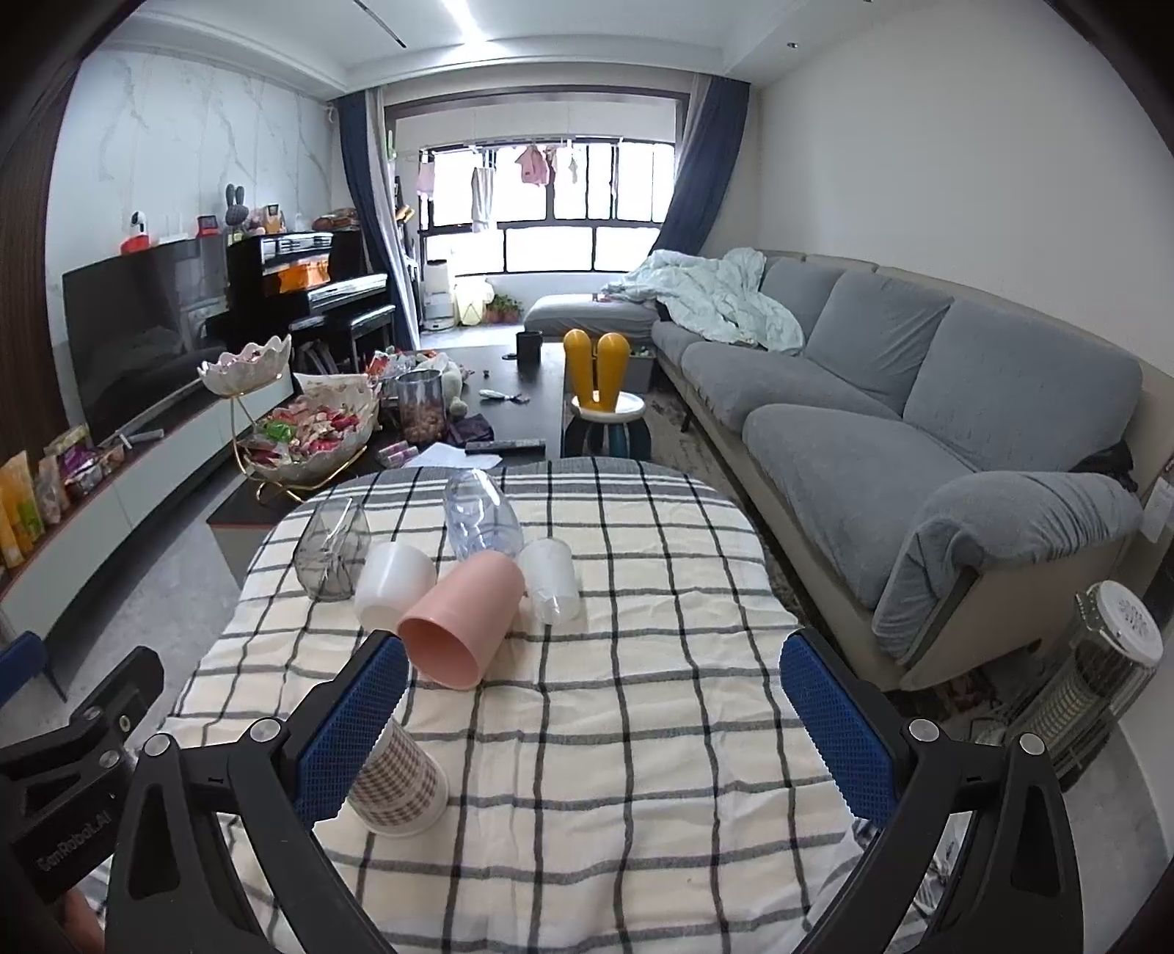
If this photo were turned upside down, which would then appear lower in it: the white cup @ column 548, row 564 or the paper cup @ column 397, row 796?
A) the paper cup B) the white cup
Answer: B)
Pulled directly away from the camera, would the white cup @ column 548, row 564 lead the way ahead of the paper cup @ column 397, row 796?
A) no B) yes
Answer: B)
